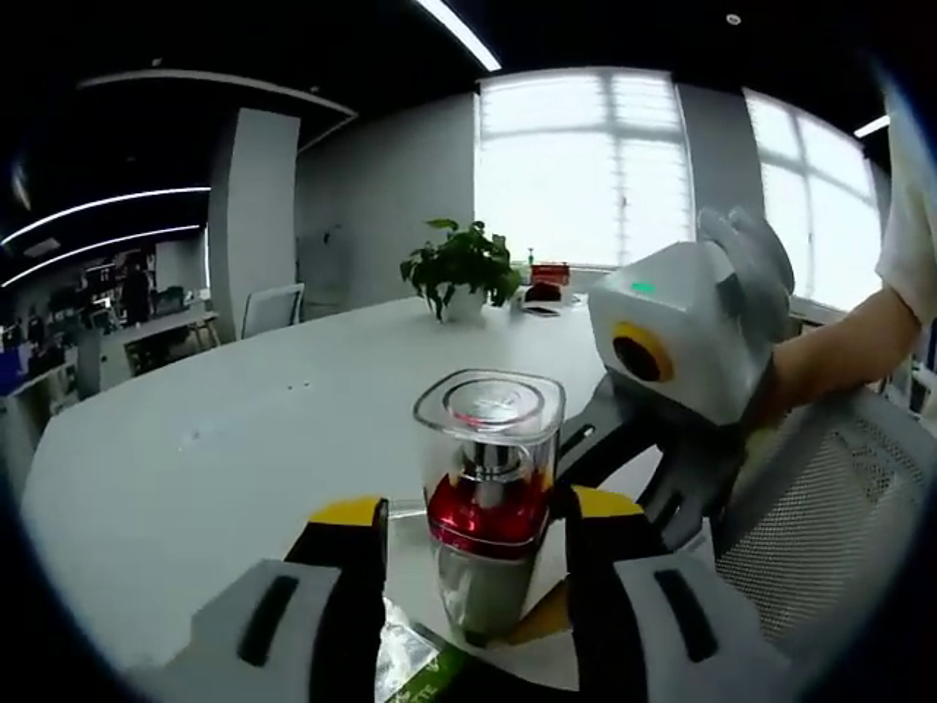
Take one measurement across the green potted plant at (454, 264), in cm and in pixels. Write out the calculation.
True size ≈ 34.2 cm
Edge pixels: (407, 281), (505, 246)
Apparent size = √((505 − 407)² + (281 − 246)²) = 104 px
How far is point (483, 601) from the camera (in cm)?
9.0
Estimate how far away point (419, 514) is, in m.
0.202
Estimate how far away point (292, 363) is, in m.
0.601
